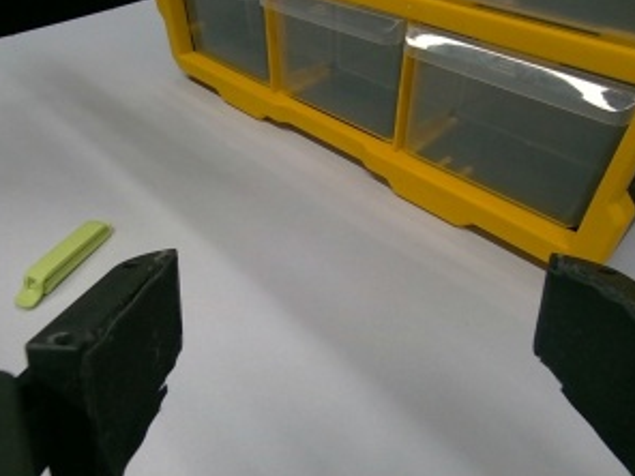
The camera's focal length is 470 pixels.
Input: Checking: how far is the organizer at 458,198 from point 155,69?
Options: 0.34 meters | 0.49 meters | 0.72 meters | 0.23 meters
Output: 0.34 meters
Input: Compute the depth of the organizer at 458,198 in camera coordinates.
Options: 0.55 meters | 0.07 meters | 0.27 meters | 0.14 meters
Output: 0.27 meters
Input: Quick one: depth of point 20,275?
Options: 0.96 meters | 0.41 meters | 0.63 meters | 0.26 meters
Output: 0.26 meters
Input: Which is farther from the spot the photo was taken from, point 524,198 or point 155,69?
Options: point 524,198 | point 155,69
Output: point 155,69
Input: Let me know the depth of point 74,146.
Options: 0.17 meters | 0.36 meters | 0.08 meters | 0.79 meters
Output: 0.36 meters
Input: Find the real distance, not the image one, between point 74,146 and point 104,232.
Options: 0.12 meters | 0.18 meters
Output: 0.12 meters
